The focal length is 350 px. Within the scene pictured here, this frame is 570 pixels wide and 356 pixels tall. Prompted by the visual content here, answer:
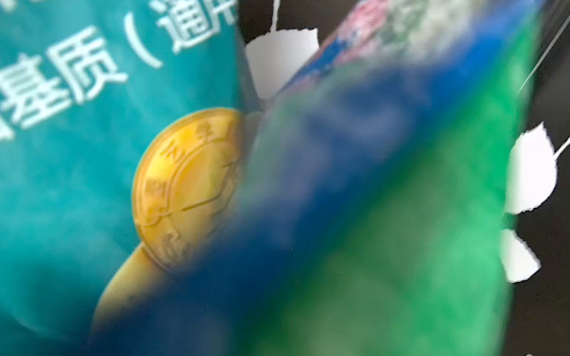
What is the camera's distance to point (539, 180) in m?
0.356

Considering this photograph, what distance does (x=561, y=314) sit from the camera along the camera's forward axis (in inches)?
12.31

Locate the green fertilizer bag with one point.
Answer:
[352, 331]

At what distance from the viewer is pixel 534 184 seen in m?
0.361

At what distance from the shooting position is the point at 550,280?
0.330 metres

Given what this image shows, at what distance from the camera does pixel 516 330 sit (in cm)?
36.9

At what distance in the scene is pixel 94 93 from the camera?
99 mm

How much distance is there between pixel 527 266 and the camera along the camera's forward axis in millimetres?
362
